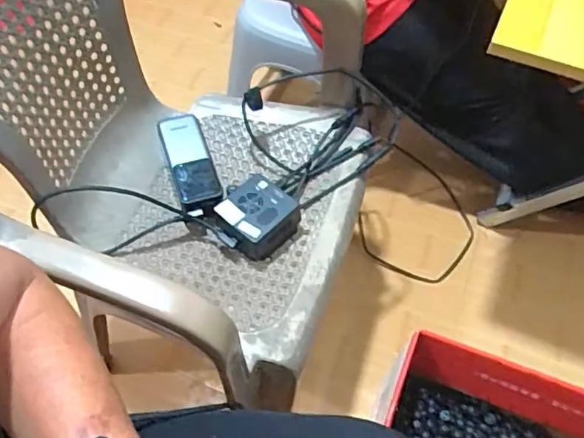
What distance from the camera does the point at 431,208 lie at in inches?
42.41

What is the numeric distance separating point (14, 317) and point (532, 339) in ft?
2.845

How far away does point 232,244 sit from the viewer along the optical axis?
0.657m

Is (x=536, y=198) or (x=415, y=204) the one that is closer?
(x=536, y=198)

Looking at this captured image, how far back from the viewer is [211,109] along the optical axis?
30.53 inches

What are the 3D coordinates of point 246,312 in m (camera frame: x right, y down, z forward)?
(-0.050, 0.104, 0.611)

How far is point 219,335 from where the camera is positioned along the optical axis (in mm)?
424

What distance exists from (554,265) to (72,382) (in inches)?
37.01

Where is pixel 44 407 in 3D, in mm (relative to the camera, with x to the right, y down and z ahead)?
(-142, 108, 310)

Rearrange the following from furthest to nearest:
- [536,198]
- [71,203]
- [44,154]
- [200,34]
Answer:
1. [200,34]
2. [536,198]
3. [71,203]
4. [44,154]

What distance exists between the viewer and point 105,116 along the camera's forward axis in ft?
2.269

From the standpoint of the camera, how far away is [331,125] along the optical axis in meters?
0.751

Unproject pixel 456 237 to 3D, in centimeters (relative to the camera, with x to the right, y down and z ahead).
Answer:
(30.3, 3.4, 104.6)

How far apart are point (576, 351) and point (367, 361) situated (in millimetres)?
348

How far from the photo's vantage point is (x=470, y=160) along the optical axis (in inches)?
38.92

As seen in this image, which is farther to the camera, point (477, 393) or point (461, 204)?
point (461, 204)

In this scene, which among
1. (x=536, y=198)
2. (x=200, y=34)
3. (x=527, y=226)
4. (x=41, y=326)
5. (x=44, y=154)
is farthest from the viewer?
(x=200, y=34)

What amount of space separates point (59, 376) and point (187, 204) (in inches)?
14.20

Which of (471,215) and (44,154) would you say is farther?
(471,215)

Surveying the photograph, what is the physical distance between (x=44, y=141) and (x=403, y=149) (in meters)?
0.733

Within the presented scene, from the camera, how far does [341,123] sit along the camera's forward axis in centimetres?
74.5

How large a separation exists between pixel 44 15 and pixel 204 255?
0.316m

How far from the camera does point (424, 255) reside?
102.8cm
